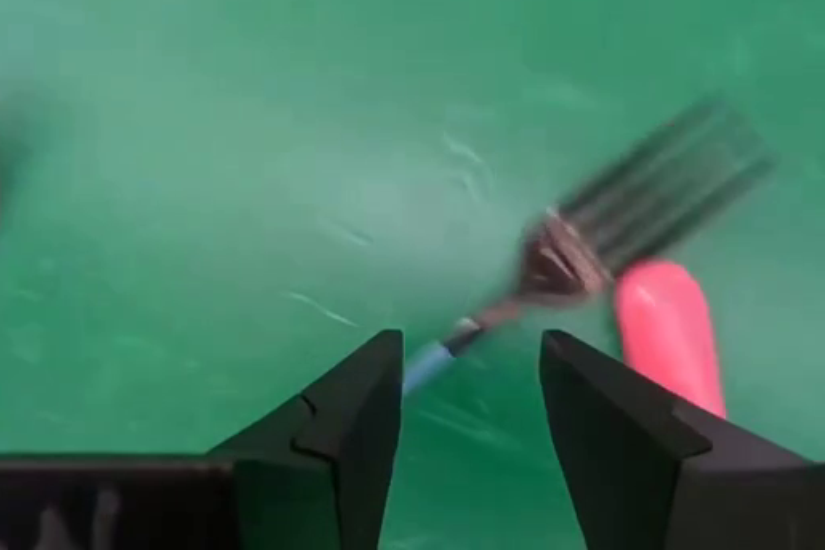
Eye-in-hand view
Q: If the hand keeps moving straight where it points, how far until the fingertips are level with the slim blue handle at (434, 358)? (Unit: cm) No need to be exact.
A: ~1 cm.
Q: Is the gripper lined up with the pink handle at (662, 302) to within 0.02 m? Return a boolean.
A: False
